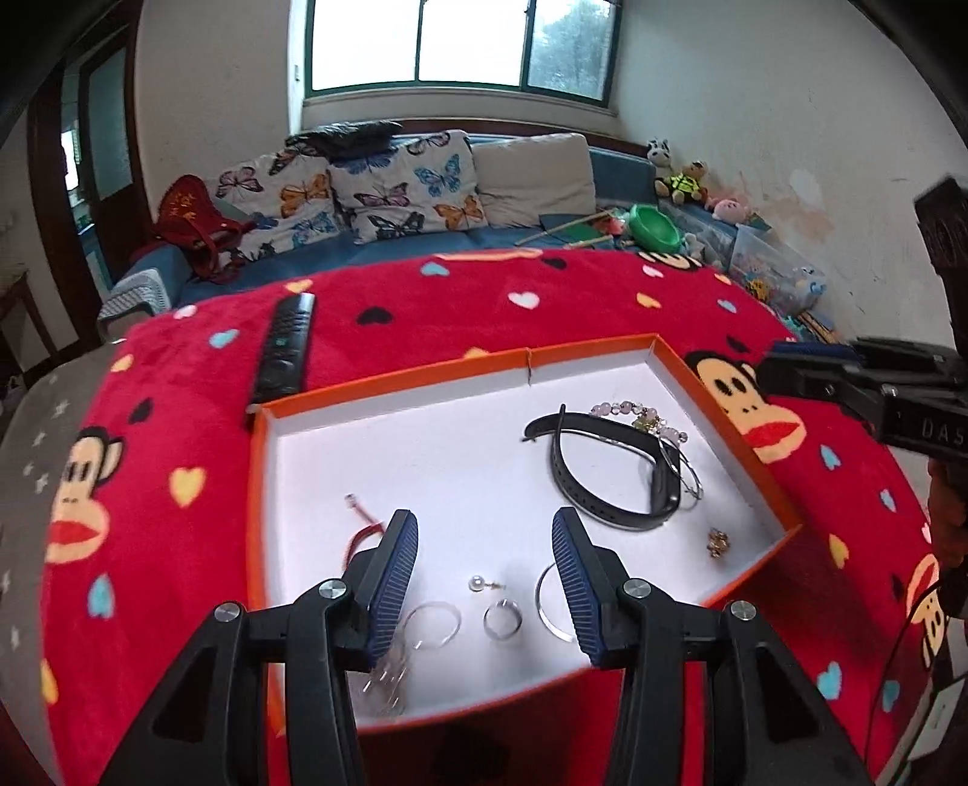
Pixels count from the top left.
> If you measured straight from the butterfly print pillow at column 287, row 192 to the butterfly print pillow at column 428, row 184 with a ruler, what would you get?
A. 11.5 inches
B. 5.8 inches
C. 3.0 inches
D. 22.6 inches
D.
